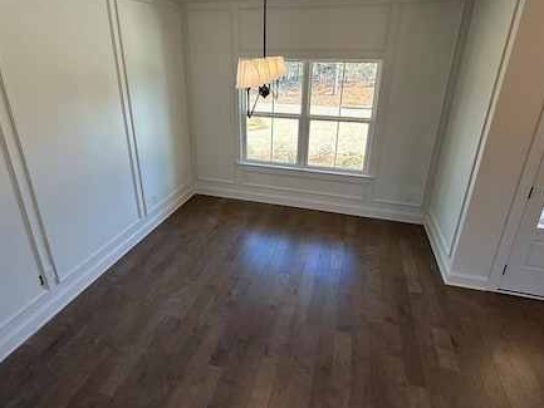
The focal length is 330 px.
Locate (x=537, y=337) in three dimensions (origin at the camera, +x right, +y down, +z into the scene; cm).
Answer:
(200, 99, 269)

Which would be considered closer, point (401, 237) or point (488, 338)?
point (488, 338)

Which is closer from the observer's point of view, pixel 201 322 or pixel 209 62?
pixel 201 322

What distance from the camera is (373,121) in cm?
382

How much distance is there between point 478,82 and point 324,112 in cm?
161

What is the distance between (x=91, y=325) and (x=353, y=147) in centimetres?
327

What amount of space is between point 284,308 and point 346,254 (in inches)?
41.1

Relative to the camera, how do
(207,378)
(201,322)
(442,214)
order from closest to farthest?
(207,378)
(201,322)
(442,214)

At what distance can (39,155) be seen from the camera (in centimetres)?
230

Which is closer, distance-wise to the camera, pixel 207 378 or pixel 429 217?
pixel 207 378

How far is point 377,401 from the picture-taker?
2.21 meters

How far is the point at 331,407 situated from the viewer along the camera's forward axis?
2162 millimetres

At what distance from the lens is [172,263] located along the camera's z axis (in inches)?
132

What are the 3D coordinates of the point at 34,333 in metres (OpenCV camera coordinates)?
(-1.81, 0.97, 2.53)

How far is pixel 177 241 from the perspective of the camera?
3.69 m

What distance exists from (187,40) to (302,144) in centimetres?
193

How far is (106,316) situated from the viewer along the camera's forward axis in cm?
271

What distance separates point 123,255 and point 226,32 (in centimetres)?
277

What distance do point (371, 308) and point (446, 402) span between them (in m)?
0.82

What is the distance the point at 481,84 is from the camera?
8.99 ft

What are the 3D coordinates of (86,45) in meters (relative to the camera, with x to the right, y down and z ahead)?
(-1.52, -1.30, 2.52)

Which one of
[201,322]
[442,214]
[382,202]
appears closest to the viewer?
[201,322]

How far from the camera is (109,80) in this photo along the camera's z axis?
9.35 ft
